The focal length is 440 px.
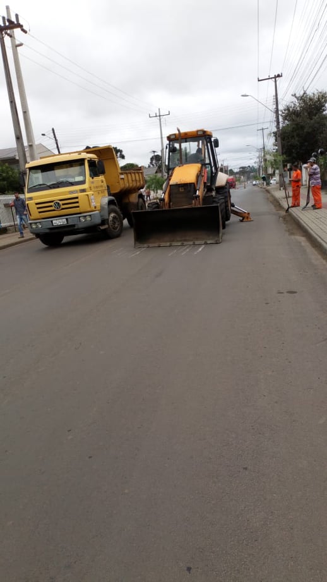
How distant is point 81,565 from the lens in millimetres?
2127

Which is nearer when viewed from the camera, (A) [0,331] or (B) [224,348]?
(B) [224,348]

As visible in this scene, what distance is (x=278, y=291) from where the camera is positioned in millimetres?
6402

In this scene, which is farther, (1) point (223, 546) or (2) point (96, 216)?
(2) point (96, 216)

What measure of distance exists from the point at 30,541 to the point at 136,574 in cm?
62

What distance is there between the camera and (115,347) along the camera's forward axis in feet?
15.5

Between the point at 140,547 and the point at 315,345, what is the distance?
2.82 m

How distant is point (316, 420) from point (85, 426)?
5.53 feet

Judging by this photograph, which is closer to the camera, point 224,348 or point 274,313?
point 224,348

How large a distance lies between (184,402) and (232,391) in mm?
413

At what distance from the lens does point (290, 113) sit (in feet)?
127

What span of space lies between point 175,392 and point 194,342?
1086 millimetres

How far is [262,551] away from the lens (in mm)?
2111

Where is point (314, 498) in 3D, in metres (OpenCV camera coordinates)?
(0.83, 1.14, 2.41)

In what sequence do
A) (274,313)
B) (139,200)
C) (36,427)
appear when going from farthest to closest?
(139,200) > (274,313) > (36,427)

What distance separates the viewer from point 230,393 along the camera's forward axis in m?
3.57

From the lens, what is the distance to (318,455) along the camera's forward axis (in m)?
2.75

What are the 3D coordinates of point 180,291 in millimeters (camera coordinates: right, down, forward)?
(271, 0, 6832)

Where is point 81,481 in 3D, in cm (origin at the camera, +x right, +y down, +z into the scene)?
(-50, 117, 270)

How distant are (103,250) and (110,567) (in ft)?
33.3

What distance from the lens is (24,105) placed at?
21000 mm

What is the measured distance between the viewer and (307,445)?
2.86 m

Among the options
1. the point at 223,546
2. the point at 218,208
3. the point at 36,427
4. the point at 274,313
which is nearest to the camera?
the point at 223,546
